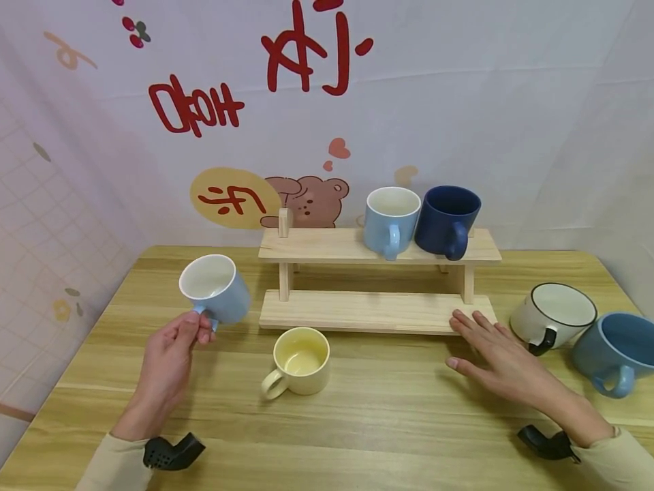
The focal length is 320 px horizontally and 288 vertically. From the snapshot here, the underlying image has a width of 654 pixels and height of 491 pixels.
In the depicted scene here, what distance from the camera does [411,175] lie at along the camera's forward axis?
23.19 inches

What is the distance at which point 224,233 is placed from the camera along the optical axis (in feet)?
2.288

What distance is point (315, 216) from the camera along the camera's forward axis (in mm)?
656

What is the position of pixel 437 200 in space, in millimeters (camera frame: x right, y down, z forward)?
(163, -74, 481)

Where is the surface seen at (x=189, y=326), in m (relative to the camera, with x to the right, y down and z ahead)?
(-0.176, 0.116, 0.399)

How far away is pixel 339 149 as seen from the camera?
0.538 m

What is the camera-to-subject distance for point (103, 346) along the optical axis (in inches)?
22.01

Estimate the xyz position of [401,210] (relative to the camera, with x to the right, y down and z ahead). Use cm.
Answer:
(11.5, -5.9, 49.7)

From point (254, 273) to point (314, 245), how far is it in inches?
7.85

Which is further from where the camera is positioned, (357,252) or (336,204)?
(336,204)

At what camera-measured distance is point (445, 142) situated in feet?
1.768

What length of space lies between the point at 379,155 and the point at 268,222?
0.270 m

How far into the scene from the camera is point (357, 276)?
65.1 centimetres

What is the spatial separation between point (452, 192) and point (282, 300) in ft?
1.128

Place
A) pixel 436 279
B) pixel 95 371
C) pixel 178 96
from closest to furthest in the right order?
pixel 178 96 < pixel 95 371 < pixel 436 279

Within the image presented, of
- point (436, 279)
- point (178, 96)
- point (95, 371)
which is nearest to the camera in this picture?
point (178, 96)

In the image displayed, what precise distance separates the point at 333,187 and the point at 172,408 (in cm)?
45.2

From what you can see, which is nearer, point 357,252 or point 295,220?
point 357,252

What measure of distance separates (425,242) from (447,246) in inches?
1.52

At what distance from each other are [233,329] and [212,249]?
9.74 inches

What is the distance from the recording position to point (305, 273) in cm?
67.9

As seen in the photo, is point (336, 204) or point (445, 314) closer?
point (445, 314)

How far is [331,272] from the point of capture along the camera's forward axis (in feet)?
2.158
